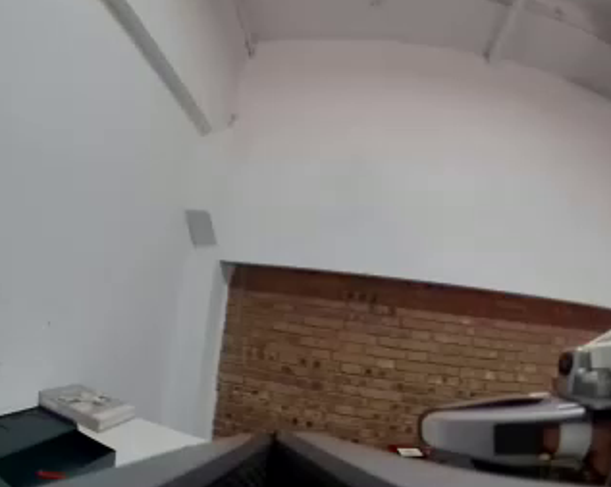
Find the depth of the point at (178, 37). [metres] The camera is separated from the point at (178, 37) by 1.13 m.
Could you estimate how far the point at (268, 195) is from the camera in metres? In this image, the depth of the point at (268, 195) is roughly 1.62 m.
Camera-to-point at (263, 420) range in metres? The distance between the lens and the point at (263, 420) is 1.44 m.
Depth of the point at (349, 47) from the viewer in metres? Seen from the camera, the point at (349, 47) lies at a depth of 1.95 m.
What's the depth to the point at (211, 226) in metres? The point at (211, 226) sits 1.47 m from the camera.
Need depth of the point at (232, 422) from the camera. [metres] From the lens, the point at (232, 422) is about 1.44 m away.
